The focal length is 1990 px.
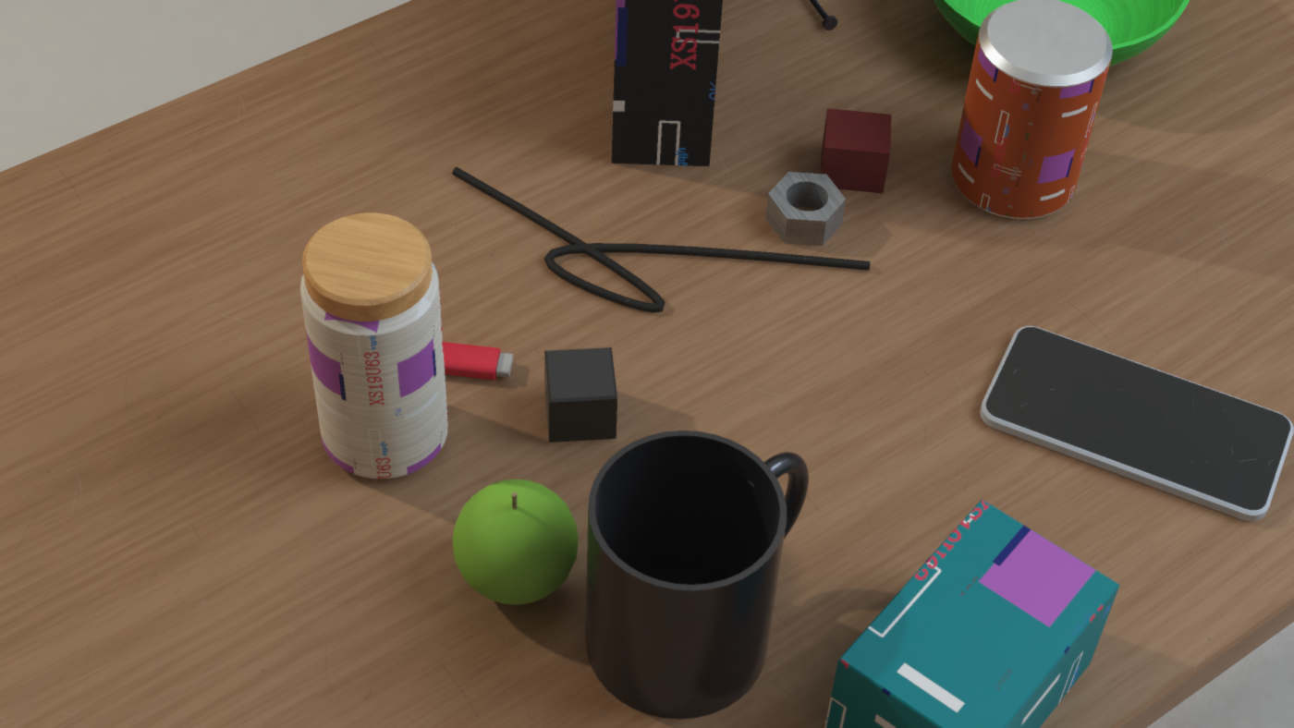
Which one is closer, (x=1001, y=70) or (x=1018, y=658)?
(x=1018, y=658)

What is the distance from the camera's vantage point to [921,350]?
3.580 feet

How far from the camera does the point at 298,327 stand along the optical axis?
108.6 cm

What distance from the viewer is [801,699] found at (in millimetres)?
944

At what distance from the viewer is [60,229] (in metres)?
1.128

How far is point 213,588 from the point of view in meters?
0.974

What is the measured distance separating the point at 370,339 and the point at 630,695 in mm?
207

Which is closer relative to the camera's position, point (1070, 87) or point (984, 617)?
point (984, 617)

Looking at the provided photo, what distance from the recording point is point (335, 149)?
1.179m

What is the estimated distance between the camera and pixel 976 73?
1.110 m

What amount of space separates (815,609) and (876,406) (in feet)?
0.449

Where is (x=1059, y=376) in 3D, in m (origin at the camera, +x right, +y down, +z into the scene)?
(0.223, 0.007, 1.071)

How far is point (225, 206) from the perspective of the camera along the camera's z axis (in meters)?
1.145

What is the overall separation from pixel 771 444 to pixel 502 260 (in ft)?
0.643

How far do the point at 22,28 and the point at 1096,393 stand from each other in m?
1.497

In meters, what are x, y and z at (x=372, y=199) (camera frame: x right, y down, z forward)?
(-0.159, -0.096, 1.153)

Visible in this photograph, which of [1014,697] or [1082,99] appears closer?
[1014,697]

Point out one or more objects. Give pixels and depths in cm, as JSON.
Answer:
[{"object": "mug", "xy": [686, 538], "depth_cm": 97.0}]
